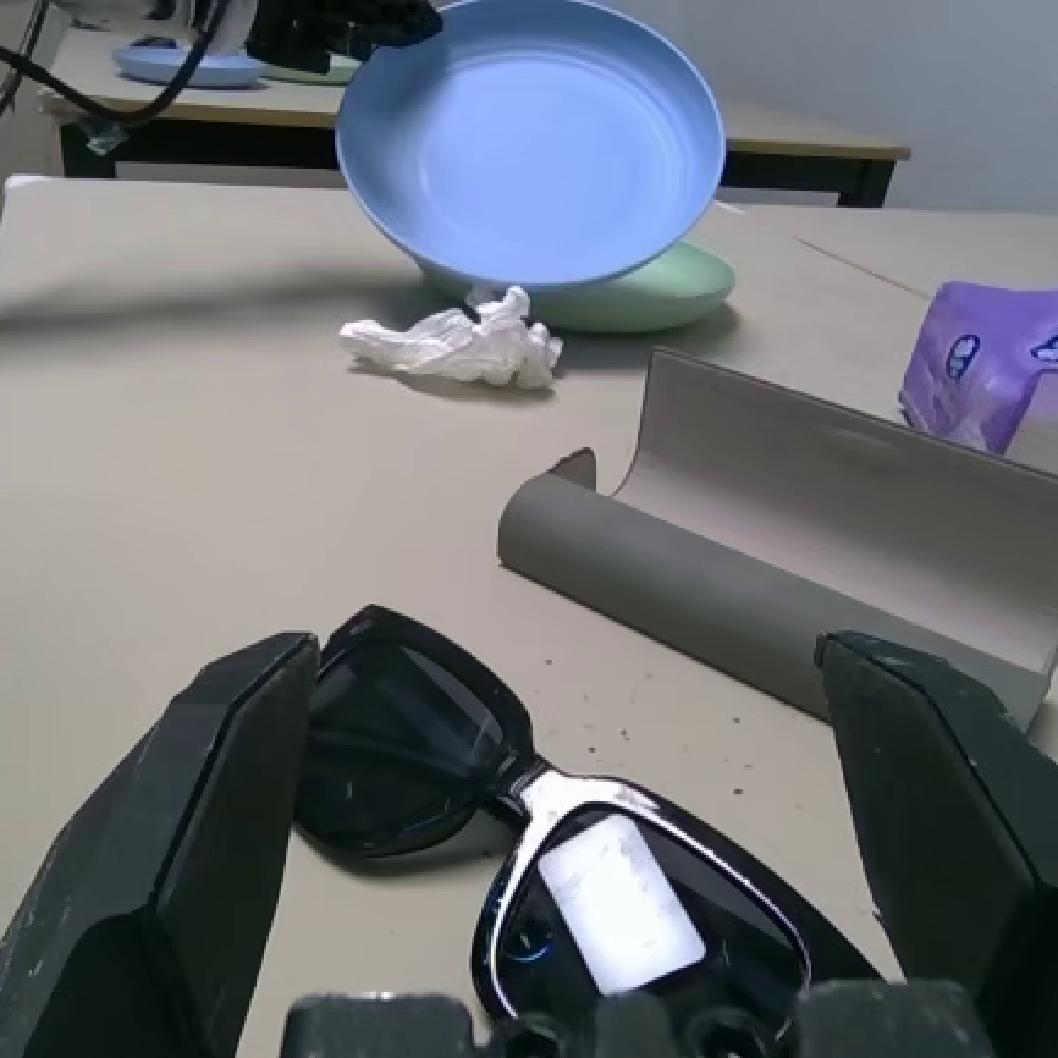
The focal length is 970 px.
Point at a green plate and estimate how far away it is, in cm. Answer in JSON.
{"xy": [609, 304], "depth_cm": 47.9}
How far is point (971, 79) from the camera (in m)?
1.79
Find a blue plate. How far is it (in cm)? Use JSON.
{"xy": [538, 147], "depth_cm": 47.8}
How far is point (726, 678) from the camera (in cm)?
26.1
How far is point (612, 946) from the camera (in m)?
0.17
